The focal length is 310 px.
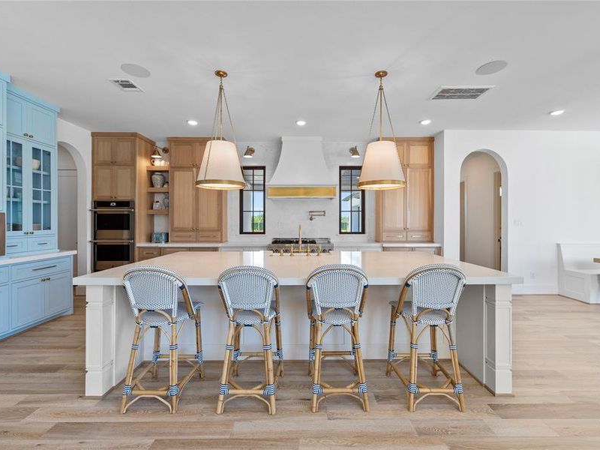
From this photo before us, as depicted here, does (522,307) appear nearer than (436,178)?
Yes

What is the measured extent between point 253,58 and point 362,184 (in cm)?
149

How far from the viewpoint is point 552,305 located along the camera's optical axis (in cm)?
442

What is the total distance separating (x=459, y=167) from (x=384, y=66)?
283 centimetres

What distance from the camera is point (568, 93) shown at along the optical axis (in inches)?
139

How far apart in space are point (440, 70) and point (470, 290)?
2086 mm

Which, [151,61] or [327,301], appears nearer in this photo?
[327,301]

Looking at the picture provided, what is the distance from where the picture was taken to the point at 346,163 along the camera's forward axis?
223 inches

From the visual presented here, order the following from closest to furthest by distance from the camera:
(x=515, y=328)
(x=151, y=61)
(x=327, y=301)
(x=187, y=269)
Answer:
1. (x=327, y=301)
2. (x=187, y=269)
3. (x=151, y=61)
4. (x=515, y=328)

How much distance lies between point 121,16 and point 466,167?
6805 mm

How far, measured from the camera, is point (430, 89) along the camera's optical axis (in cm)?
339

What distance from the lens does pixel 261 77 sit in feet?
10.2

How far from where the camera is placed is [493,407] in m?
2.05

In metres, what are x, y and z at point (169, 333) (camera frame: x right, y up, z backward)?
(-1.14, -0.95, -2.71)

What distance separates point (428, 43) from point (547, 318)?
364 cm

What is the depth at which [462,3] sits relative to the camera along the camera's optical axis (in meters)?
2.06

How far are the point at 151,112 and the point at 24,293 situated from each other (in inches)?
103

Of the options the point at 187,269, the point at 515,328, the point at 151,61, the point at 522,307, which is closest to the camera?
the point at 187,269

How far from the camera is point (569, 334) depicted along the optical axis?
332 centimetres

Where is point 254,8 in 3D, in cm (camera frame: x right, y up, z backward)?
(-31, 150, -212)

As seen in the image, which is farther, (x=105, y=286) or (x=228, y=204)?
(x=228, y=204)

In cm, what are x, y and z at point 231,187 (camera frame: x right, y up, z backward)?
(-63, 35, -282)

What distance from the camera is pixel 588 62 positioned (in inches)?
111
